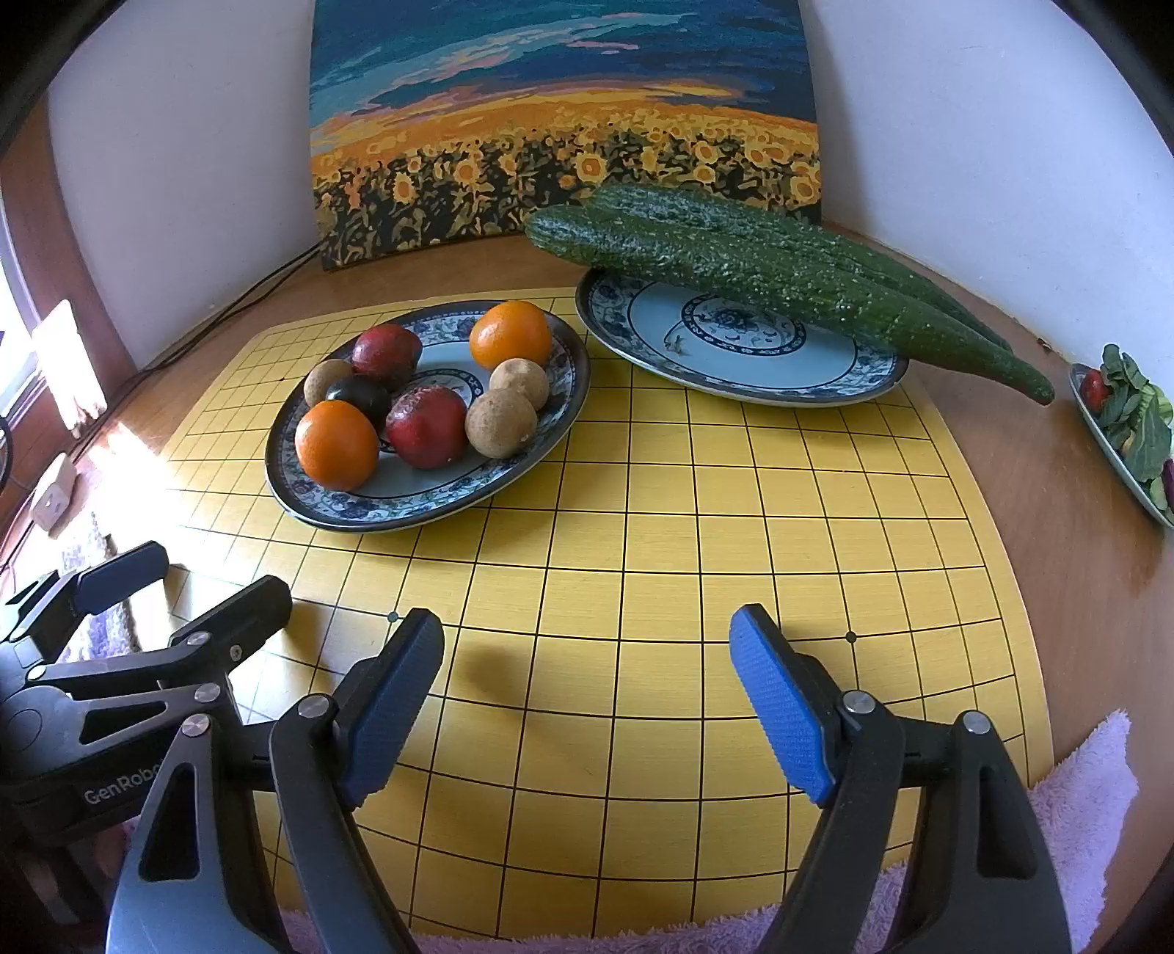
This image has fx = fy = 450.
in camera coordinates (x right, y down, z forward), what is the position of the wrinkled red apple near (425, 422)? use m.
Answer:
-0.055, -0.024, 0.145
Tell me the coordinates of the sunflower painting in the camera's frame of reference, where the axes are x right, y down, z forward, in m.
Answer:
-0.114, -0.341, 0.293
